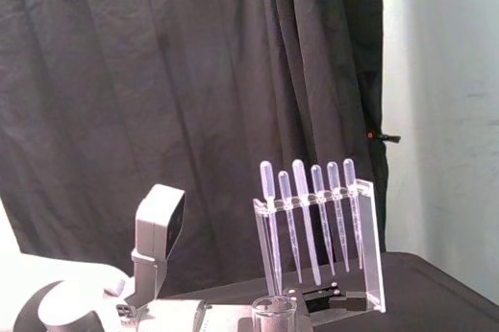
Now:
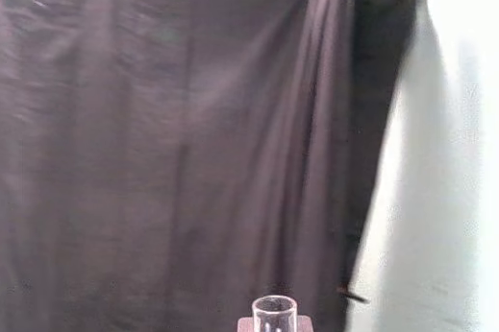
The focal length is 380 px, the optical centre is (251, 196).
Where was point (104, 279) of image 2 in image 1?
[136, 197]
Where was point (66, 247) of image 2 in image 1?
[90, 178]
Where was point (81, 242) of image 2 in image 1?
[101, 169]
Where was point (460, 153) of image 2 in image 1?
out of view
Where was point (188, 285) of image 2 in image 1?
[217, 177]
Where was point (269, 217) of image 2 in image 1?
[273, 80]
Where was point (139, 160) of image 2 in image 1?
[123, 68]
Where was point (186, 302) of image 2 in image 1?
[220, 195]
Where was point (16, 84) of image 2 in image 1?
out of view
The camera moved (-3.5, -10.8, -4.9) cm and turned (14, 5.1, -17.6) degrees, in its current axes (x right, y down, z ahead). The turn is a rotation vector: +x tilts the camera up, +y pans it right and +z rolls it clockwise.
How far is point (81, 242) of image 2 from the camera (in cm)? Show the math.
In image 1: (101, 169)
Lens distortion: small
With the camera's turn undone = (101, 169) rotated by (-14, -5.1, 17.6) degrees = (63, 210)
Disparity in y = 210 - 242 = -32 px
Pixels from centre = 210 - 196 = 14 px
Depth = (focal length * move down - pixels from centre * move ahead) / disparity = (380 * (-10.8) - 14 * (-4.9)) / (-32) = (-4104 - (-68.6)) / (-32) = -4035.4 / (-32) = 126.1 cm
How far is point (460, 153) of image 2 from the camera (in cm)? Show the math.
In image 1: out of view, so can't triangulate
Depth by eye ≈ 95.2 cm
